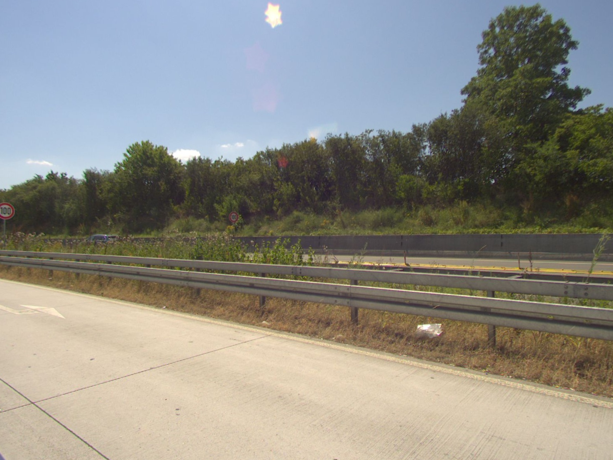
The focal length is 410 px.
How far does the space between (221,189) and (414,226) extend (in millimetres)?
18727

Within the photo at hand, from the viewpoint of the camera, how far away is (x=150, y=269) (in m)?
10.1

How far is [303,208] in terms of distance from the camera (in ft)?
95.3

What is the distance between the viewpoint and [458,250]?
1996 cm

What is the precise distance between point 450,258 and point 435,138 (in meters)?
8.10

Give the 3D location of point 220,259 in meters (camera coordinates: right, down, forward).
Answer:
(-1.99, 0.66, 9.51)

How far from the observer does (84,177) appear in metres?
45.0

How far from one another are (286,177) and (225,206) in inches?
231

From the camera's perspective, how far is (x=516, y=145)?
2203cm

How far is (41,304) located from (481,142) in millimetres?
21252

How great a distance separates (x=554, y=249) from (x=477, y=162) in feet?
21.4

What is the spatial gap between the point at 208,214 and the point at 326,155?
11.3 m

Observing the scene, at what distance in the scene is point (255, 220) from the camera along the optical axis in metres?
31.1

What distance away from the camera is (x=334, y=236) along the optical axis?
24.1 m

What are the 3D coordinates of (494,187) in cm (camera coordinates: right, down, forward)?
(1019, -225, 2273)

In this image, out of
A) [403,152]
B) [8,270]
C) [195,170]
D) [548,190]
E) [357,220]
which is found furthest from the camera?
[195,170]

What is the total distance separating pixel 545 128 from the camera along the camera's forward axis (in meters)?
21.0

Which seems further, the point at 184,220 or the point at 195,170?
the point at 195,170

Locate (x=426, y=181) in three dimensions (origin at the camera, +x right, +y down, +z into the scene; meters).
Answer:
(7.16, -2.80, 24.85)

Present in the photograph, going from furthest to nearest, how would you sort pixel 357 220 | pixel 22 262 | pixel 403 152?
pixel 403 152 → pixel 357 220 → pixel 22 262

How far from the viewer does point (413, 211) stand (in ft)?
78.6

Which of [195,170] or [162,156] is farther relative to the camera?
[162,156]

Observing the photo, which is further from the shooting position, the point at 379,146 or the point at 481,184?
the point at 379,146
